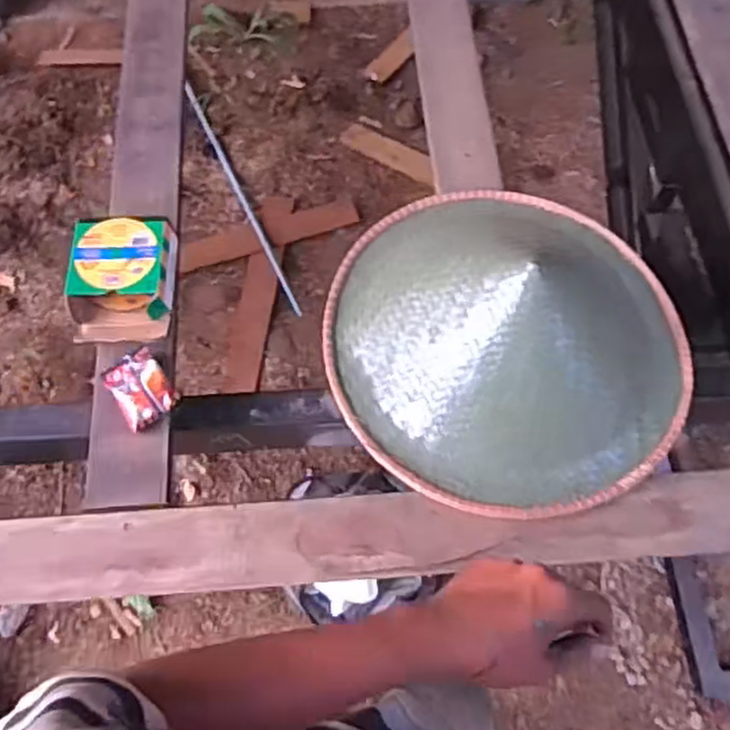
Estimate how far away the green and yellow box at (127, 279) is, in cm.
86.6
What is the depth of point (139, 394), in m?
0.81
